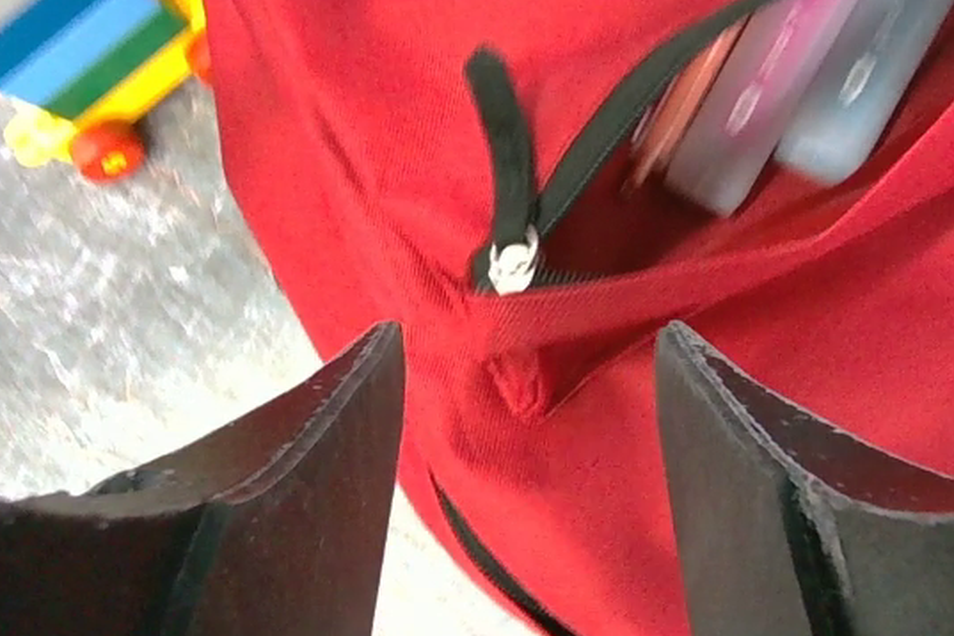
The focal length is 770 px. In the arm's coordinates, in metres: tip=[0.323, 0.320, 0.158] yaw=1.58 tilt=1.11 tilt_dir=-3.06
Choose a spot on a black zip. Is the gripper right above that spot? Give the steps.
Black zip: pixel (533, 210)
Spot straight below the gripper: (557, 355)
Error right in the picture ≈ -0.002 m
Error up in the picture ≈ 0.029 m
Picture right, in the arm's axes = (cos(yaw), sin(yaw)) = (cos(1.58), sin(1.58)) = (-0.009, 1.000)
Picture up, in the arm's axes = (-sin(yaw), cos(yaw)) = (-1.000, -0.009)
Move = error right * picture right + error up * picture up = -0.002 * (-0.009, 1.000) + 0.029 * (-1.000, -0.009) = (-0.029, -0.002) m
Target = tip + move = (0.323, 0.320) + (-0.029, -0.002) = (0.294, 0.318) m
Length of the move = sqrt((-0.029)^2 + (-0.002)^2) = 0.029 m
Lined up (within 0.02 m)? 0.029 >= 0.02, so no
